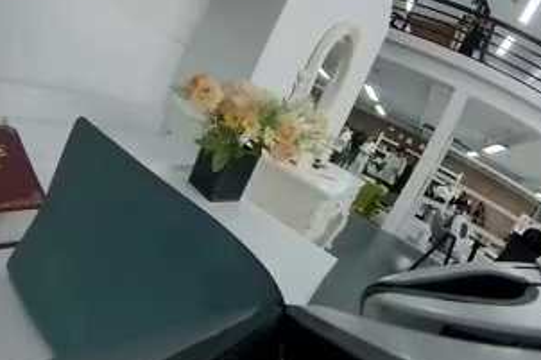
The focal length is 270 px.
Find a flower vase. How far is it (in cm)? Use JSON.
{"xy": [228, 183], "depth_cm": 54.0}
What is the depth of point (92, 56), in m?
0.501
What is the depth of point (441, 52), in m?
3.468
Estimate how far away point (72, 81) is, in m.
0.489
